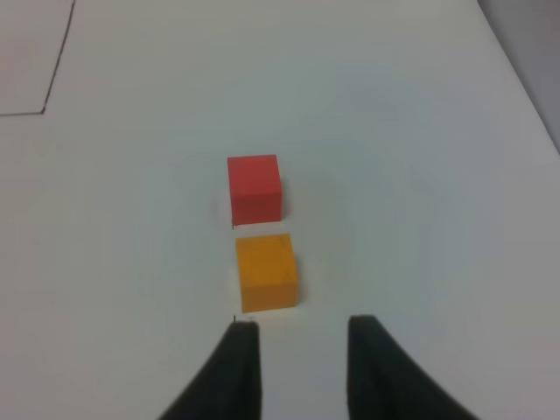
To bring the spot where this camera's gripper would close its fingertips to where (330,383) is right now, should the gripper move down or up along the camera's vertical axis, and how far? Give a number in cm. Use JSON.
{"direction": "down", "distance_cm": 8.4}

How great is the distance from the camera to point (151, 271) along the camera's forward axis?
39.9 cm

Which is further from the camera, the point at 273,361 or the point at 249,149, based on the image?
the point at 249,149

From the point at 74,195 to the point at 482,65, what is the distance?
44.1 cm

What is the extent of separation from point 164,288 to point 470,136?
12.53 inches

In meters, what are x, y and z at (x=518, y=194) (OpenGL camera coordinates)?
(0.206, 0.014, -0.469)

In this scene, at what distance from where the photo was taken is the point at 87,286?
389 mm

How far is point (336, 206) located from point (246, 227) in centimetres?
7.9

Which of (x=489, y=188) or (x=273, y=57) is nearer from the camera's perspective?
(x=489, y=188)

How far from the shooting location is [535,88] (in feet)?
1.83

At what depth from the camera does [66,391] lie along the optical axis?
1.119ft

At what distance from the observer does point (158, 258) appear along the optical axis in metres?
0.41

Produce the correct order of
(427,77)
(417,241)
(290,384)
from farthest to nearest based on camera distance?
(427,77) > (417,241) > (290,384)

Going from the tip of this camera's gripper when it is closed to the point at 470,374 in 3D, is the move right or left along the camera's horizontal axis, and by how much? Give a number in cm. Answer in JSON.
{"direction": "right", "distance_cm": 12.4}

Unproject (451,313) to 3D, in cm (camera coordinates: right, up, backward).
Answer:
(12.3, -7.5, -39.1)

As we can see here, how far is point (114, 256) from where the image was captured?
15.98 inches

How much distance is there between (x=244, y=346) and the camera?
0.10 m

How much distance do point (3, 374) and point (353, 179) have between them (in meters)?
0.30

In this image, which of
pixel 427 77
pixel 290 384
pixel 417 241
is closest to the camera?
pixel 290 384

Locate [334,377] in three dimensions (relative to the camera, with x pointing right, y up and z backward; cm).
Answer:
(3.5, -11.1, -35.6)

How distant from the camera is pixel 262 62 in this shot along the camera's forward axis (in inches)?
22.39

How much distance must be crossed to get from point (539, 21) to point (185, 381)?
49.1 cm

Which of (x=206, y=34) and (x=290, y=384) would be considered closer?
(x=290, y=384)

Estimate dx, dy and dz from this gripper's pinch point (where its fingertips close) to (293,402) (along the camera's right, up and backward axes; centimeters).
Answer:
(0.5, -9.3, -22.4)

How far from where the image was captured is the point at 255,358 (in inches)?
4.07

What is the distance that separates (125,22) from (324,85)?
23.8cm

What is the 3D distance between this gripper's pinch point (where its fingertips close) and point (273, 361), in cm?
25.1
